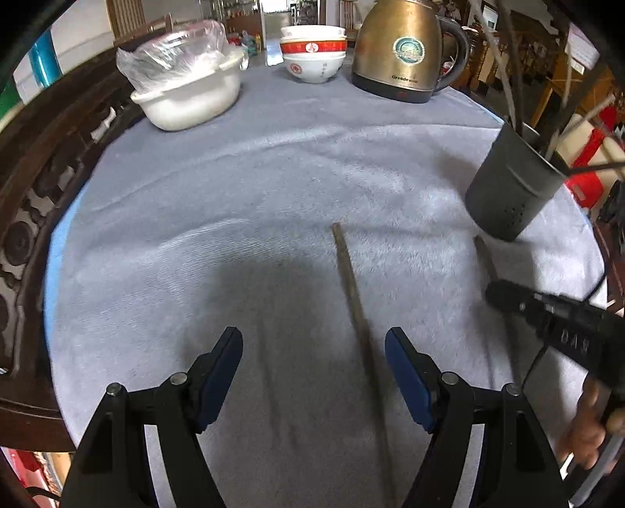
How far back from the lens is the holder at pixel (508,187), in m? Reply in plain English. 0.139 metres.
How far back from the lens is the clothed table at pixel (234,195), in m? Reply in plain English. 0.199 metres.
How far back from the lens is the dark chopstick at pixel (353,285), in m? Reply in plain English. 0.160 metres.
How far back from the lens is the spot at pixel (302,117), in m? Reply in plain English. 0.263 metres.
